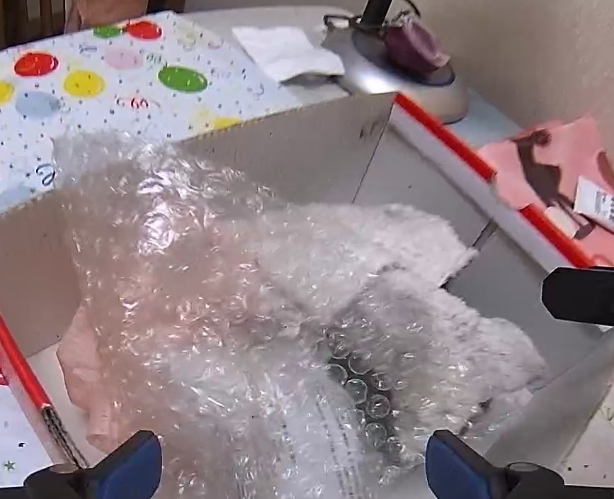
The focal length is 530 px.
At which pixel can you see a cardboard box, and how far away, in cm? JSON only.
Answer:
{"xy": [300, 144], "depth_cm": 30.3}

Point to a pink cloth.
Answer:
[83, 357]

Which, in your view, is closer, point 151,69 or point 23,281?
point 23,281

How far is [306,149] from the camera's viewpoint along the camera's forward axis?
0.311 meters

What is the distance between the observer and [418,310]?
0.214 meters

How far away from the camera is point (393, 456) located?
20.3 centimetres

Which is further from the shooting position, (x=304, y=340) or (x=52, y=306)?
(x=52, y=306)

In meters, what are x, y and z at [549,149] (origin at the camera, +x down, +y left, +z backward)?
(-0.107, -0.247, -0.498)

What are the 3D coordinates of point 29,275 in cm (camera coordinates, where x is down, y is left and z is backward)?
(0.9, 12.3, -21.2)

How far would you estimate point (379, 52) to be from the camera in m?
0.527

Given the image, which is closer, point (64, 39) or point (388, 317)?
point (388, 317)

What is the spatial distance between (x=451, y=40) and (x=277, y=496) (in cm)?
64.4

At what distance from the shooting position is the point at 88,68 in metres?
0.439

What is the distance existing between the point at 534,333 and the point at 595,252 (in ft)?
0.661

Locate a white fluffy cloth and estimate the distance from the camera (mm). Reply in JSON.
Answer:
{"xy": [412, 244], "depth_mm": 274}

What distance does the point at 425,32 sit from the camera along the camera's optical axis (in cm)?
51.0

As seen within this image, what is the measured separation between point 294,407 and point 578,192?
1.443 feet

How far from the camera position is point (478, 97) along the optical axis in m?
0.611

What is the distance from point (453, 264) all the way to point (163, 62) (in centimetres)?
34.6

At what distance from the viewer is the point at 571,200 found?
0.497 meters
